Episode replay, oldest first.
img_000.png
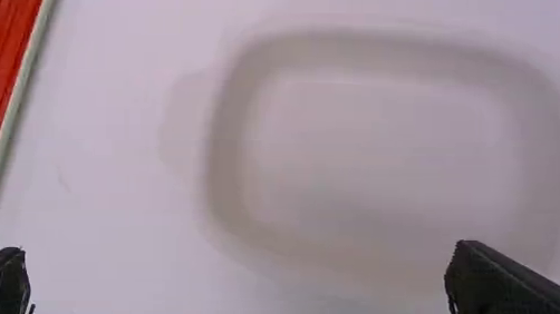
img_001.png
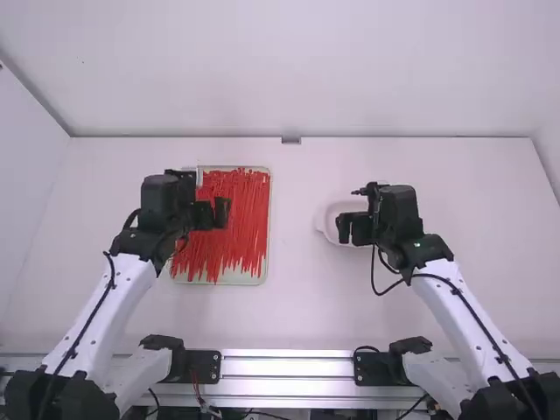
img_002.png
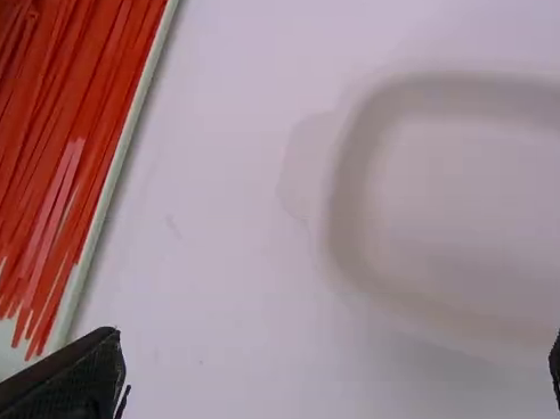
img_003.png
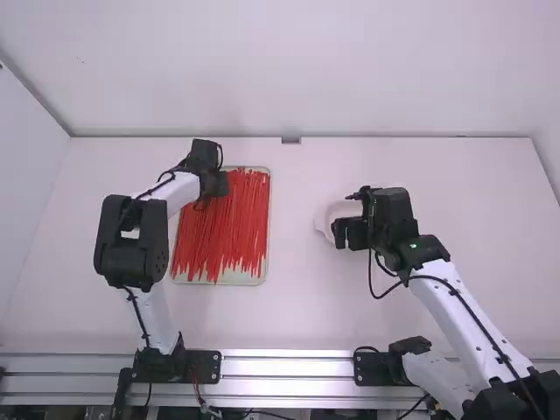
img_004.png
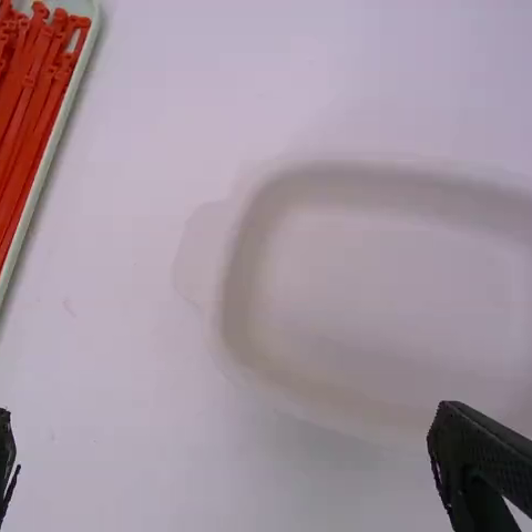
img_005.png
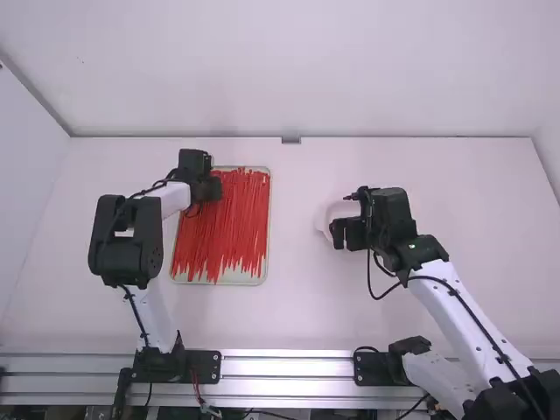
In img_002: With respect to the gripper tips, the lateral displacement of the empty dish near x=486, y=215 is 3.3 inches right.
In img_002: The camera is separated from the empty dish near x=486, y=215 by 10.1 inches.
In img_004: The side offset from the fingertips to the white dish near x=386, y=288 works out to 3.8 inches right.
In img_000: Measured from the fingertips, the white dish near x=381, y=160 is 7.4 inches away.
